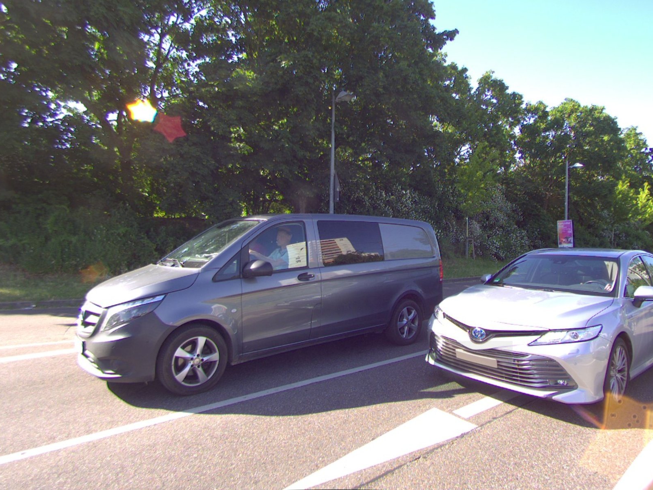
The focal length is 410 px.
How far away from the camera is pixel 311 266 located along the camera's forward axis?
4.91 meters

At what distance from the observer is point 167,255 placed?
18.2 ft

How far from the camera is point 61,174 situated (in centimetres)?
1511

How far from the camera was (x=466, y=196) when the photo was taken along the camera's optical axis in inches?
894

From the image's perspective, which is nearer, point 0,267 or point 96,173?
point 0,267

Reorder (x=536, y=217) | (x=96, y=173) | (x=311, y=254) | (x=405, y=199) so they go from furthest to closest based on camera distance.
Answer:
(x=536, y=217)
(x=405, y=199)
(x=96, y=173)
(x=311, y=254)

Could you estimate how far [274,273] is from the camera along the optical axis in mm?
4587

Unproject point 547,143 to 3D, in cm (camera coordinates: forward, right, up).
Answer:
(2737, 1524, 674)

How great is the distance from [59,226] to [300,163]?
770 centimetres

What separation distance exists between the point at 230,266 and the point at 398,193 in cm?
1777

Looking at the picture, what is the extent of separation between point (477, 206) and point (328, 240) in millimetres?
19305

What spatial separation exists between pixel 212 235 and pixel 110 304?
205cm

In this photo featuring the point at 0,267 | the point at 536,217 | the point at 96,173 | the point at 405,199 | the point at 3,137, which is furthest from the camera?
the point at 536,217

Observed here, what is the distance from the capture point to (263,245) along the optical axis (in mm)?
5834

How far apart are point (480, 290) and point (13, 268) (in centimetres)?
1237

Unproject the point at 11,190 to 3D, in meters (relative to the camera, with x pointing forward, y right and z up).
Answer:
(13.73, -10.43, 1.74)

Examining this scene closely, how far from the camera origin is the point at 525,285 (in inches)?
187

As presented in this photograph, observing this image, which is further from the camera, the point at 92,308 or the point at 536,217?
the point at 536,217

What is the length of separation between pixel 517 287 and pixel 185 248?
13.6 feet

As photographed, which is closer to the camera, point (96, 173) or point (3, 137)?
point (3, 137)

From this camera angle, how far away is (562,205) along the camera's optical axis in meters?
29.2

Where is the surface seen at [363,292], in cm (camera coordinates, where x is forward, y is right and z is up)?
(539, 50, -61)

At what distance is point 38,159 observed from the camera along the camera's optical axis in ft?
49.3
